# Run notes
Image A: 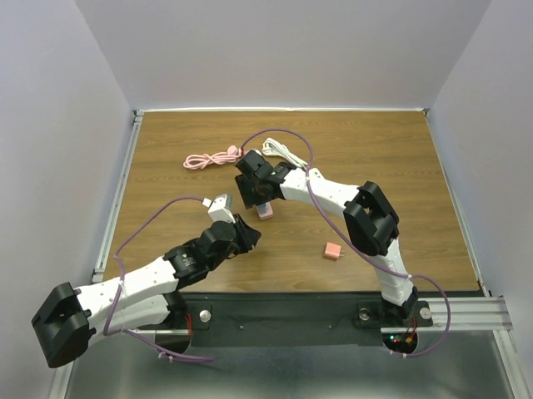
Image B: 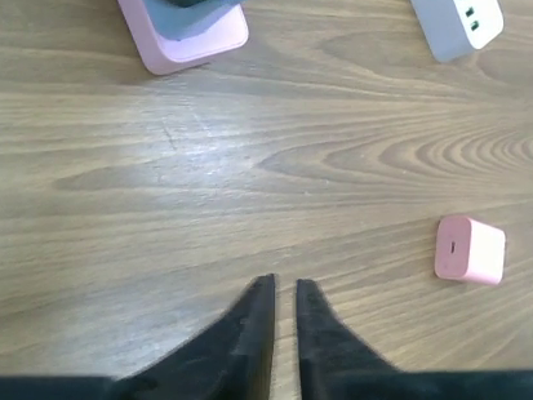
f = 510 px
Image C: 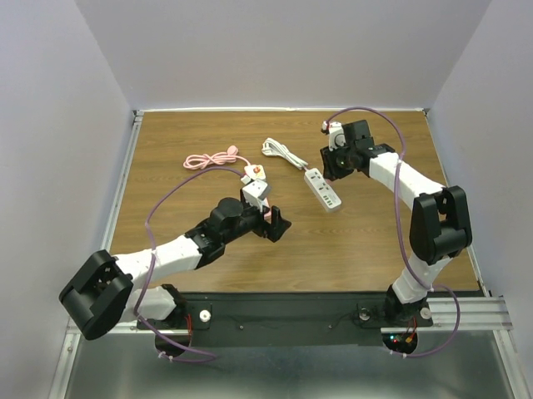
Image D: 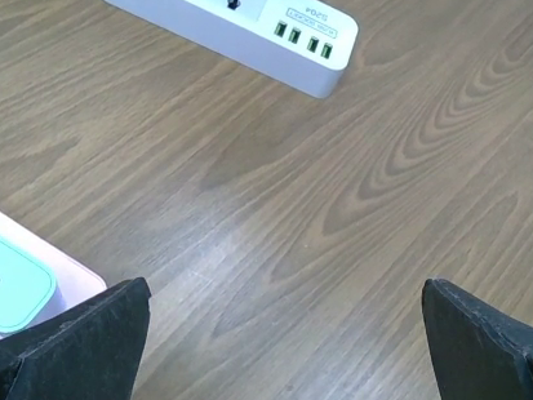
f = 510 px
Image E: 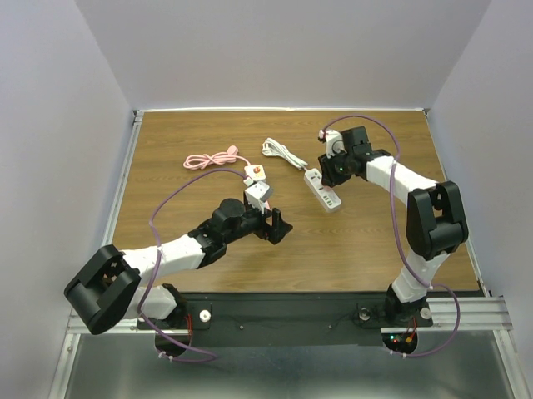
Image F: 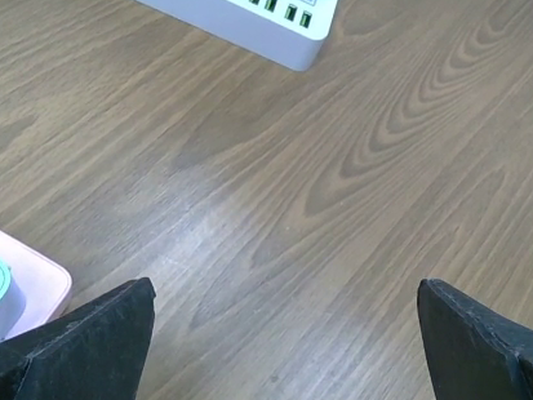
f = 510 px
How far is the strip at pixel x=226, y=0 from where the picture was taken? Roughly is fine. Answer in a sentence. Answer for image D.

Along the camera's viewing axis, the strip at pixel x=226, y=0 is 31 centimetres out.

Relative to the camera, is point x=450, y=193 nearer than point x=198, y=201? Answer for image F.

Nope.

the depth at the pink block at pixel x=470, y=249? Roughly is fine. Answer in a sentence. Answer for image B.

The camera sees the pink block at pixel x=470, y=249 at a depth of 32 centimetres.

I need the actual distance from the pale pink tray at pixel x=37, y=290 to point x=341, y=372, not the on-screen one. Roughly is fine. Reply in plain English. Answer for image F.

Straight-line distance, the pale pink tray at pixel x=37, y=290 to point x=341, y=372: 15 centimetres.

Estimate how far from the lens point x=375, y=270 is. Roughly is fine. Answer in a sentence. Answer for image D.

Looking through the camera, point x=375, y=270 is about 30 centimetres away.

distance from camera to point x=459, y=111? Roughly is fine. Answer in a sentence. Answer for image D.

The camera is separated from point x=459, y=111 by 37 centimetres.

